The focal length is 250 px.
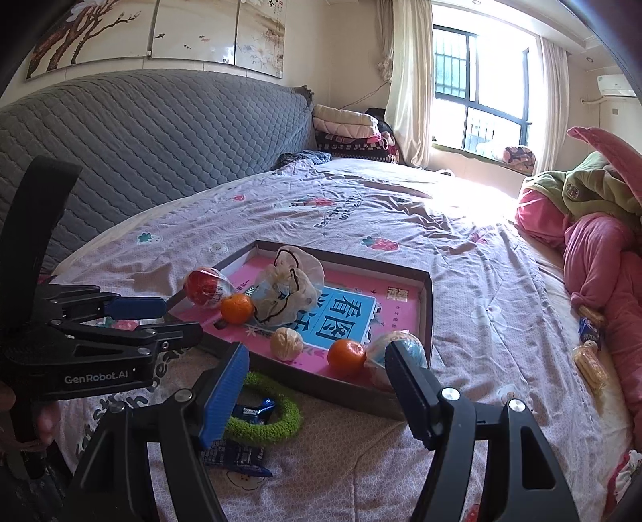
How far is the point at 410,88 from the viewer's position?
182.1 cm

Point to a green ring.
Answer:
[279, 425]

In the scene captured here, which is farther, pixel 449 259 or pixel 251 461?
pixel 449 259

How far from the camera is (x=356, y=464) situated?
15.2 centimetres

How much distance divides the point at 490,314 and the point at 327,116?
1.900m

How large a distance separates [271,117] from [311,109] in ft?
1.948

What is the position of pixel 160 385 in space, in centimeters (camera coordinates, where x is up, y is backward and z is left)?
(-10.9, -20.4, 16.6)

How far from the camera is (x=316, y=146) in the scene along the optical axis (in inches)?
69.64

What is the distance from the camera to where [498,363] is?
0.740ft

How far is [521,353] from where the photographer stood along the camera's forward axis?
235mm

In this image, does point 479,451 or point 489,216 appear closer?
point 479,451

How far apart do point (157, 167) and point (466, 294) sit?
3.145 ft

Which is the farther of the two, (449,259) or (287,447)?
(449,259)

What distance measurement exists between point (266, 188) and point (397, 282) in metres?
0.582

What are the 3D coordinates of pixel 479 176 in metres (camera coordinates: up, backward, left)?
(1.163, -2.142, -1.791)

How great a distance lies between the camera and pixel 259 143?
1143 mm

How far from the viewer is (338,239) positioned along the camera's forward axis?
497 millimetres

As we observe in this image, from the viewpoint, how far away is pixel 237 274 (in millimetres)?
383
